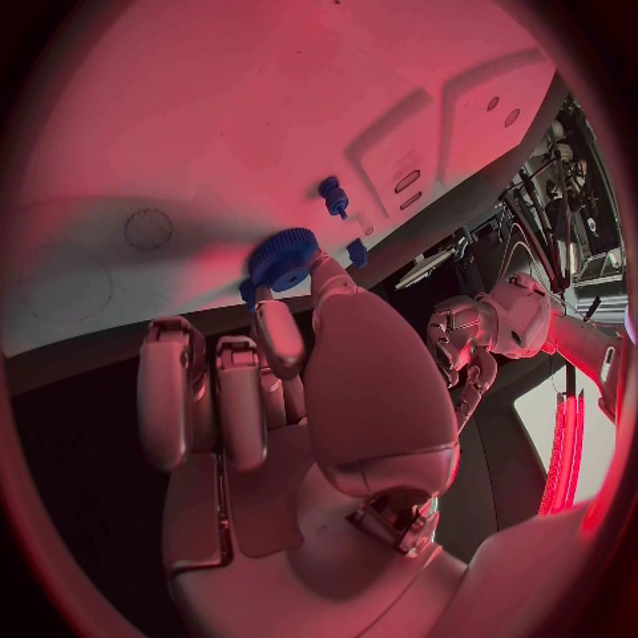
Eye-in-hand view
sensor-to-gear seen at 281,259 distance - 5.1 in
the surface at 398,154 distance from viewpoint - 3.3 in
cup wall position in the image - Not visible
